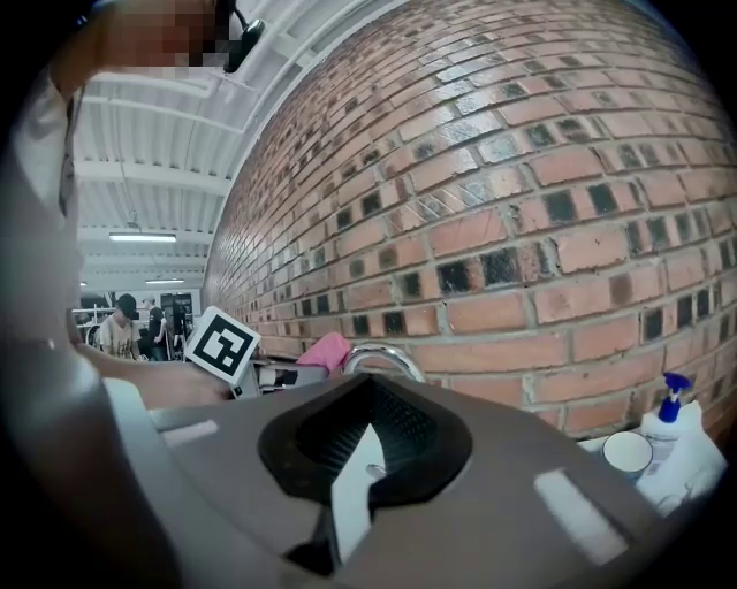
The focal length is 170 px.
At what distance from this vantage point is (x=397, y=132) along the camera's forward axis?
28.3 centimetres

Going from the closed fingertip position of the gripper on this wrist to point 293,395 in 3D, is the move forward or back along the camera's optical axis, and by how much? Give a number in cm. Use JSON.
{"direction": "back", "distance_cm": 3.5}

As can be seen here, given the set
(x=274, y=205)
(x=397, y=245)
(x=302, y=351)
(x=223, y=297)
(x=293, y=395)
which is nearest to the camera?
(x=293, y=395)

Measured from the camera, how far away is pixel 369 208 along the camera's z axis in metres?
0.335

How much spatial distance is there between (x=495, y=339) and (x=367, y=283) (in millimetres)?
241

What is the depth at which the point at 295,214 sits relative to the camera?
507 millimetres

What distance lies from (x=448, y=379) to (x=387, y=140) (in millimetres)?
473

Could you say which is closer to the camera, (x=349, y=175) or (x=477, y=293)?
(x=477, y=293)

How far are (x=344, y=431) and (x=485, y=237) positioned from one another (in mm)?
271

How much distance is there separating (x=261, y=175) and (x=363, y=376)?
109.8 centimetres

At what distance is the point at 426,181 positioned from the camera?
0.261 meters

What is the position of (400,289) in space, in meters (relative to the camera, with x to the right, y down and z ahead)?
(0.052, -0.003, 0.301)

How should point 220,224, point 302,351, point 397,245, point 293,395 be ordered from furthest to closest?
point 220,224, point 302,351, point 397,245, point 293,395

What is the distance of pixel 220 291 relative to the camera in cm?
156.3

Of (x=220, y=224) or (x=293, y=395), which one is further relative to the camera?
(x=220, y=224)

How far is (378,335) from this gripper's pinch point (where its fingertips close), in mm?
230

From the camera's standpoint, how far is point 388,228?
310 mm

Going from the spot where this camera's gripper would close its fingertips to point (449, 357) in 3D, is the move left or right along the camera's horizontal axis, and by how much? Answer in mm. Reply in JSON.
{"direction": "right", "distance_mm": 132}

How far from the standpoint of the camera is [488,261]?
0.215 metres

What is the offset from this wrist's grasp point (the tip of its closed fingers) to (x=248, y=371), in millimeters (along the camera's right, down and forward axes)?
(-130, 37, 54)

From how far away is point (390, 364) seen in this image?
31.7 cm

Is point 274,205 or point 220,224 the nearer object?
point 274,205

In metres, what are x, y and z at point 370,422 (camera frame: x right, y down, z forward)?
(0.000, 0.089, 0.101)

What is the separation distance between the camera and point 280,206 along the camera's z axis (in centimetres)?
57.9

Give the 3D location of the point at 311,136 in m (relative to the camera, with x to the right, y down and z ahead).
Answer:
(-0.205, -0.537, 0.467)

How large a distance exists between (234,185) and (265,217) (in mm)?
1250

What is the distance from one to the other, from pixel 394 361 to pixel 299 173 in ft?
2.054
